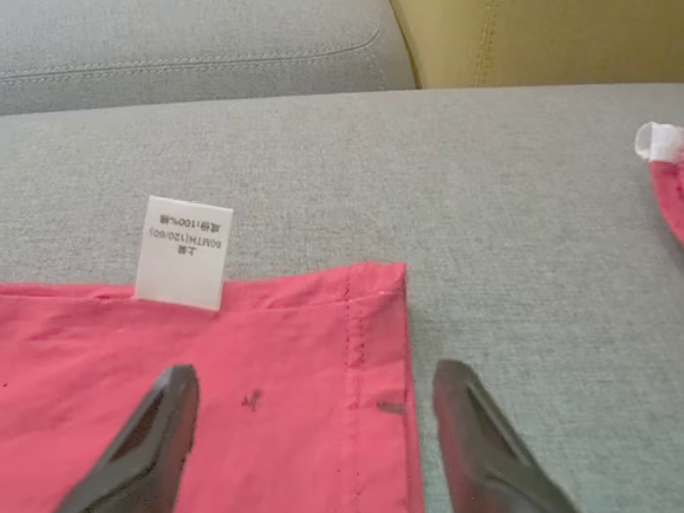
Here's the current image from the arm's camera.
Question: How far off is the white label seen at (186, 252) from whoever took this picture?
Answer: approximately 18.1 cm

Question: please estimate depth for the seat seen at (597, 257)
Answer: approximately 20.6 cm

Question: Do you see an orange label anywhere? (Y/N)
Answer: N

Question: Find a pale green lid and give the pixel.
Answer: pale green lid not found

